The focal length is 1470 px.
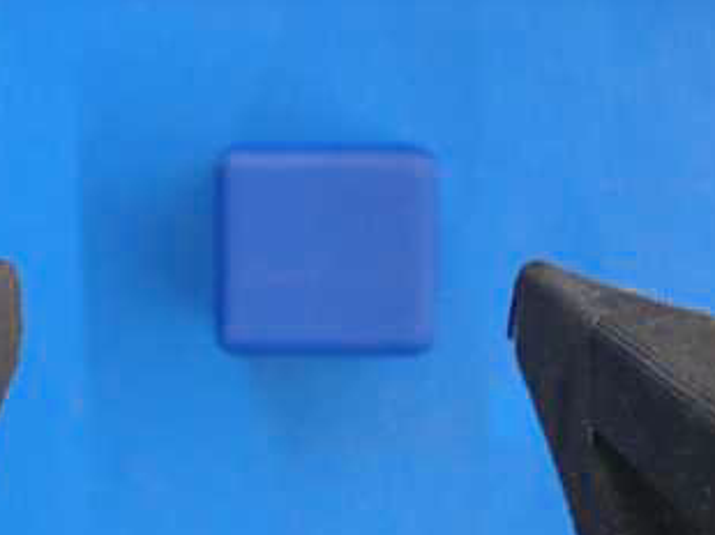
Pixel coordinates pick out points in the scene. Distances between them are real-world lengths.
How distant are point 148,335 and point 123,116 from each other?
4.6cm

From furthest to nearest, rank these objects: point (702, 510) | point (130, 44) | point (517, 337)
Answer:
1. point (130, 44)
2. point (517, 337)
3. point (702, 510)

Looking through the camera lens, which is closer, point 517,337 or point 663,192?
point 517,337

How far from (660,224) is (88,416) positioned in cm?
12.6

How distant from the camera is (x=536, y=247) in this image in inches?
12.21

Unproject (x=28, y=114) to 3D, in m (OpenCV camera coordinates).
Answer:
(-0.068, -0.032, 0.302)

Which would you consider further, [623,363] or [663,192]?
[663,192]

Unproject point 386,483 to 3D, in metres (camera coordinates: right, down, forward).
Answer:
(0.006, 0.045, 0.312)

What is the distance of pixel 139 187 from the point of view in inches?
11.98

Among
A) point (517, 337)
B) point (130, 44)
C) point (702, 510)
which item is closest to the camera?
point (702, 510)

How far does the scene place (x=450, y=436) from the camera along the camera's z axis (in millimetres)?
312

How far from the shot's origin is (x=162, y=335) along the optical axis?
30.7cm

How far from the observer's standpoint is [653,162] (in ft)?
1.018

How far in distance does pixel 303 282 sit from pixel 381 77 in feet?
0.196

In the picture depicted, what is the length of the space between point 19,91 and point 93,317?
50mm

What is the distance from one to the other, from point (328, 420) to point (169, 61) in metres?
0.082

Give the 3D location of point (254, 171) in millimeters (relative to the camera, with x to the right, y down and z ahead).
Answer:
(-19, -17, 266)

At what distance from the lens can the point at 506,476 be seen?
313mm

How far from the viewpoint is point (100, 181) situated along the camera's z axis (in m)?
0.304

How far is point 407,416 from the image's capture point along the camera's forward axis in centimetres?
31.1

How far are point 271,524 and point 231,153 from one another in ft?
0.284

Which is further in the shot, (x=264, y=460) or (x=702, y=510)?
(x=264, y=460)

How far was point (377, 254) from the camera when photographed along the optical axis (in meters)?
0.267
